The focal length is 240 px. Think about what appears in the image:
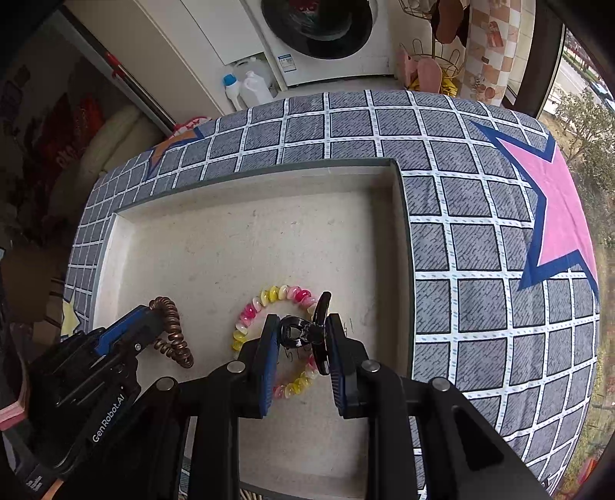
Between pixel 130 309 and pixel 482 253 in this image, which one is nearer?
pixel 482 253

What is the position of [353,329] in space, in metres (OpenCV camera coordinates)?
(0.031, 0.041, 0.137)

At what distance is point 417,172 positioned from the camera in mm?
156

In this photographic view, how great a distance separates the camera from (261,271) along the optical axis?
0.165 m

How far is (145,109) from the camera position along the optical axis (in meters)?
0.803

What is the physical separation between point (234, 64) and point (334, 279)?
1.370 meters

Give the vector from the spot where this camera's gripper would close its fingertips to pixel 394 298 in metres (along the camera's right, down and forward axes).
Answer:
(0.055, -0.015, 0.005)

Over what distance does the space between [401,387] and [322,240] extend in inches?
4.43

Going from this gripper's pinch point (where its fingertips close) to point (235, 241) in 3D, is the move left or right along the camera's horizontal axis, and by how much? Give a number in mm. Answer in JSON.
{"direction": "left", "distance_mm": 52}

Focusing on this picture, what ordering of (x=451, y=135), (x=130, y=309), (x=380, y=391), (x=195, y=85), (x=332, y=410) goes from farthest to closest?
1. (x=195, y=85)
2. (x=130, y=309)
3. (x=451, y=135)
4. (x=332, y=410)
5. (x=380, y=391)

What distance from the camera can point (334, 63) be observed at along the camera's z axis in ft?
2.804

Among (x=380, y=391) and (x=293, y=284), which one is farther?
(x=293, y=284)

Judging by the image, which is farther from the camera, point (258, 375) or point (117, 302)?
point (117, 302)

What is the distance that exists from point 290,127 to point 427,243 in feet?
0.535

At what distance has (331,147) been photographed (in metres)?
0.184

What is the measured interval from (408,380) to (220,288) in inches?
5.61

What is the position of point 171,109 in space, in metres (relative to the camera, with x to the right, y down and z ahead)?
(-0.588, -0.694, 0.783)

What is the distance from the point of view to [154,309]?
151 mm

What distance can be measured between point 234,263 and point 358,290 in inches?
3.65

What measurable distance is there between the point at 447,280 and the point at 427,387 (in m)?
0.089

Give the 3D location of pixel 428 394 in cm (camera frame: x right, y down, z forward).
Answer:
(4.2, 4.4, 6.1)

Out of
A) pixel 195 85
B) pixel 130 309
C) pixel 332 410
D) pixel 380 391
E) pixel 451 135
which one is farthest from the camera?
pixel 195 85

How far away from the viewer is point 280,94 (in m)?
1.074

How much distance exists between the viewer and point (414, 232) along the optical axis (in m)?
0.146

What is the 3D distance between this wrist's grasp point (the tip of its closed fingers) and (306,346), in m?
0.018

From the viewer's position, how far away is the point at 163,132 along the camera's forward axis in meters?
1.006

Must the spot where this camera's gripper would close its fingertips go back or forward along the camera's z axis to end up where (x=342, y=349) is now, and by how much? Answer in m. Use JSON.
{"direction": "back", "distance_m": 0.042}
